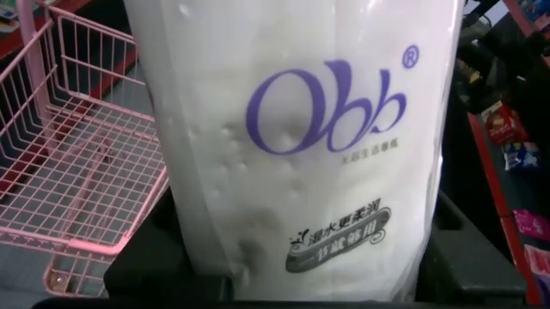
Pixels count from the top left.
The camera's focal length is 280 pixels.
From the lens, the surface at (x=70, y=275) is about 91.0 centimetres away.
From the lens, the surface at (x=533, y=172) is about 112.5 centimetres away.
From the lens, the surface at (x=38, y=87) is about 65.0 centimetres away.
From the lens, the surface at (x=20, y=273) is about 94.2 centimetres away.
